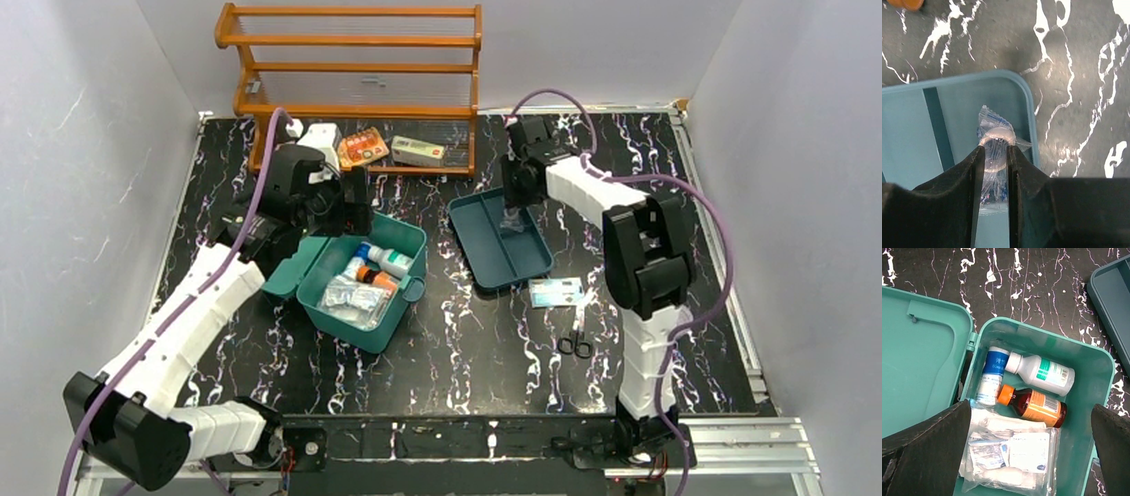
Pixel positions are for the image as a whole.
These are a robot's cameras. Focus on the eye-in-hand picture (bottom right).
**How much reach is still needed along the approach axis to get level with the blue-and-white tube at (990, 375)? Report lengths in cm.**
13.2 centimetres

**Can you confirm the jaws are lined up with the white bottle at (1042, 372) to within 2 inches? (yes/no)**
No

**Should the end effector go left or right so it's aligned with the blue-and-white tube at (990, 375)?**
Left

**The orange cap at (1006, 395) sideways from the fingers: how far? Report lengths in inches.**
Left 1.4 inches

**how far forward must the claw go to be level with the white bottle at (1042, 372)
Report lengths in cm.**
13.6 centimetres

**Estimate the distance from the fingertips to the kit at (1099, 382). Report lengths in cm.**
16.1 centimetres

